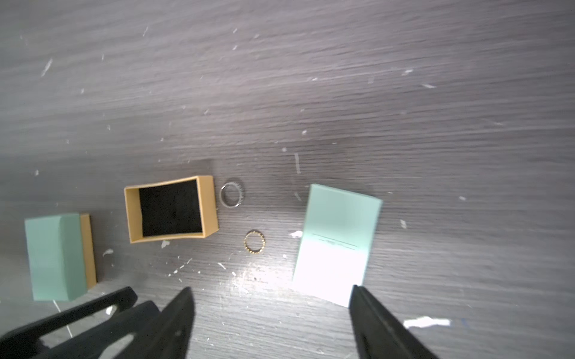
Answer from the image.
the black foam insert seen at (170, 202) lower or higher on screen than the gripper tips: Higher.
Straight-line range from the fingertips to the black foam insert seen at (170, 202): 15 centimeters.
